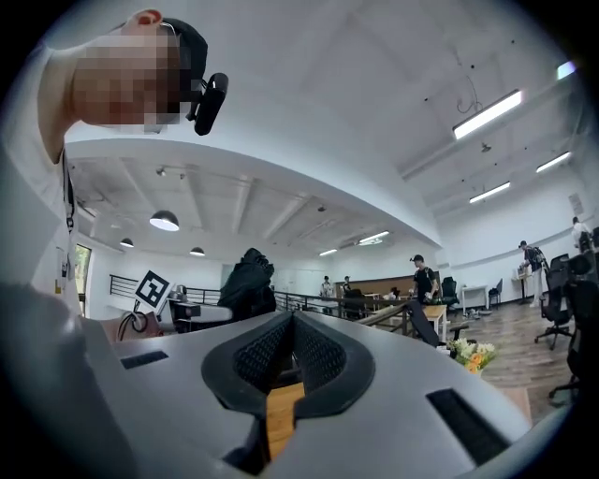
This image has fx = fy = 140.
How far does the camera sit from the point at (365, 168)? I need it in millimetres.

1793mm

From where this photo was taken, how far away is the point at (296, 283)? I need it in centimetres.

680.4cm

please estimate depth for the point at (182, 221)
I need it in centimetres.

473.9cm

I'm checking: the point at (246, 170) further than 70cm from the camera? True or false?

true

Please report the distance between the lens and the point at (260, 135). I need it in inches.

40.6in

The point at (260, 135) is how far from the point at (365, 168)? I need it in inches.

58.8in

